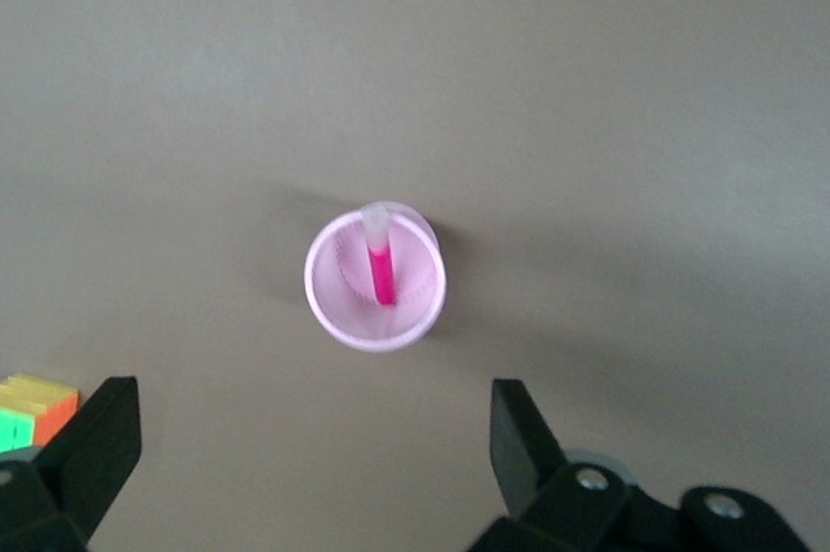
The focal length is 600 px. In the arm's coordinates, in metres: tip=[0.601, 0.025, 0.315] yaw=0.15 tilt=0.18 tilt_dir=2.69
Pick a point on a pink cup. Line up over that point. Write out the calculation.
Pink cup: at (346, 309)
Spot straight below the gripper: (400, 272)
Offset right in the image ≈ -0.036 m
Offset up in the image ≈ -0.021 m
Image right, in the arm's axes = (cos(yaw), sin(yaw)) = (cos(0.15), sin(0.15)) = (0.989, 0.149)
Image up, in the arm's axes = (-sin(yaw), cos(yaw)) = (-0.149, 0.989)
Move = offset right × image right + offset up × image up = -0.036 × (0.989, 0.149) + (-0.021) × (-0.149, 0.989) = (-0.032, -0.026) m
Target = tip + move = (0.601, 0.025) + (-0.032, -0.026) = (0.569, -0.001) m
Length of the move = √((-0.032)² + (-0.026)²) = 0.041 m
Lined up already (within 0.02 m)? 0.041 ≥ 0.02, so no
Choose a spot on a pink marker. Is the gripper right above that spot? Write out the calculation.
Pink marker: at (374, 213)
Spot straight below the gripper: (400, 272)
Offset right in the image ≈ -0.007 m
Offset up in the image ≈ 0.050 m
Image right, in the arm's axes = (cos(yaw), sin(yaw)) = (cos(0.15), sin(0.15)) = (0.989, 0.149)
Image up, in the arm's axes = (-sin(yaw), cos(yaw)) = (-0.149, 0.989)
Move = offset right × image right + offset up × image up = -0.007 × (0.989, 0.149) + 0.050 × (-0.149, 0.989) = (-0.014, 0.048) m
Target = tip + move = (0.601, 0.025) + (-0.014, 0.048) = (0.587, 0.073) m
Length of the move = √((-0.014)² + 0.048²) = 0.050 m
Lined up (within 0.02 m)? 0.050 ≥ 0.02, so no
